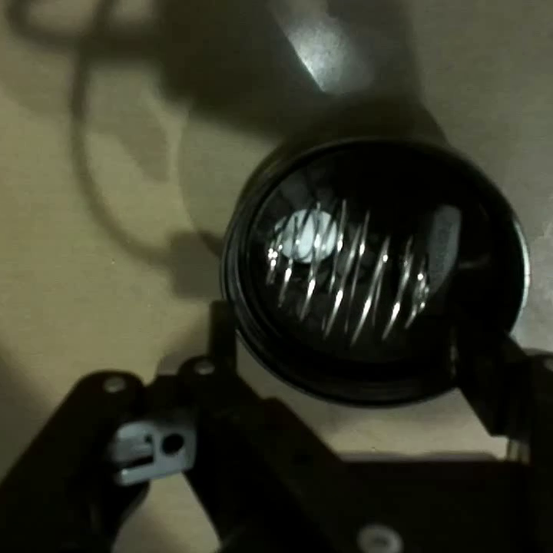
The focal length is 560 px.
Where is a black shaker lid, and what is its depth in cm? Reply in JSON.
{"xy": [374, 388], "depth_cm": 19.9}
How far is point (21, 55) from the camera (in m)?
0.22
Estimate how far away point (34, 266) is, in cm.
26.6
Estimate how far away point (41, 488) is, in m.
0.09
